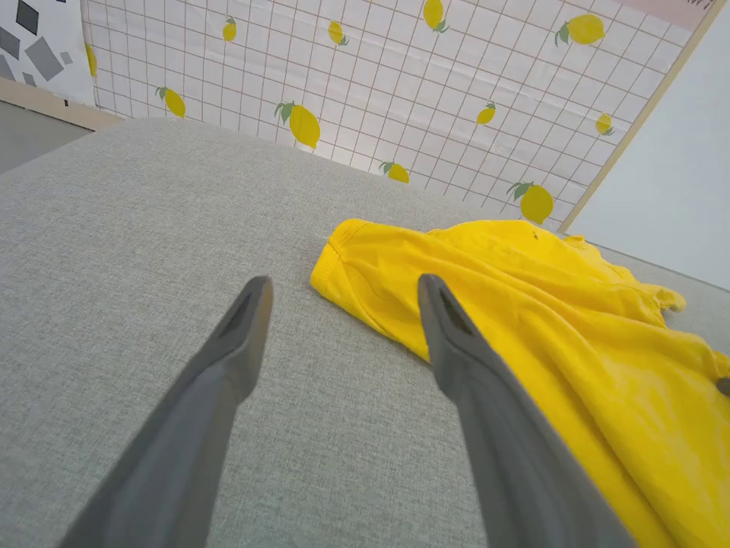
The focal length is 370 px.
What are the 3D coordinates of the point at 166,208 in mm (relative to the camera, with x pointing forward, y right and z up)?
(255, -144, 48)

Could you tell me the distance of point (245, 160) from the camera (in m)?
0.344

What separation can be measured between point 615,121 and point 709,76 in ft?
1.011

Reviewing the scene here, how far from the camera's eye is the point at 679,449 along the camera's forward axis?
0.624 ft

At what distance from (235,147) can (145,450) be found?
361 mm

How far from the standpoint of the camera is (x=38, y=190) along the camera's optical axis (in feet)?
0.792

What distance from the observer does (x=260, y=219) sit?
27.1 cm

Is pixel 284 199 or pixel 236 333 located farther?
pixel 284 199

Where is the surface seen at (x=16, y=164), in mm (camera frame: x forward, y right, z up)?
(768, -820, 258)

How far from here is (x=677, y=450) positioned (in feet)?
0.620

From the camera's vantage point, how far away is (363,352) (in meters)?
0.206

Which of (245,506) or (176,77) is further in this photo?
(176,77)

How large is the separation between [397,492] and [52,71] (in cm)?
122.6

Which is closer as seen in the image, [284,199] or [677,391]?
[677,391]

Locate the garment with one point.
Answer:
(605,358)

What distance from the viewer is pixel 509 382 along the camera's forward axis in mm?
74

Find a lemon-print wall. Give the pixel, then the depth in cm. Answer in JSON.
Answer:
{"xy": [378, 75], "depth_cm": 77.3}

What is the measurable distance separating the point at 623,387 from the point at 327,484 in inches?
6.37

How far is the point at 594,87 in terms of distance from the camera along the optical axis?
74.1 centimetres
